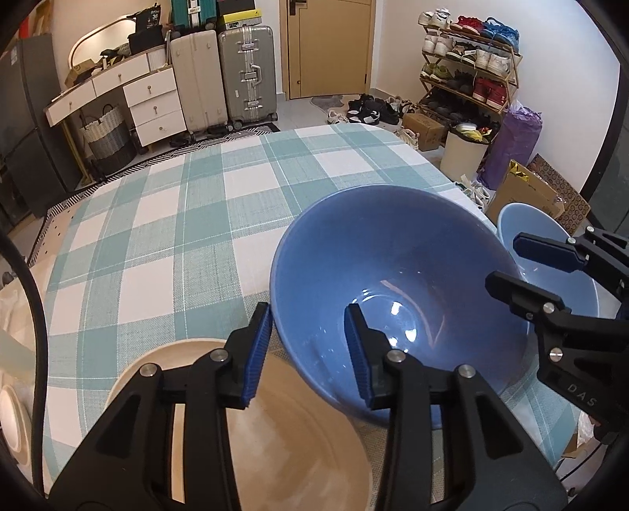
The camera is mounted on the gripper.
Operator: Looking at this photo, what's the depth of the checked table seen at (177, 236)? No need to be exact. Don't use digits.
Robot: twenty-nine centimetres
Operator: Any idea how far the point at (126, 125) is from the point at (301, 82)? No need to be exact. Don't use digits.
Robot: one hundred seventy-four centimetres
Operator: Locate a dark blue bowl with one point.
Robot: (397, 275)
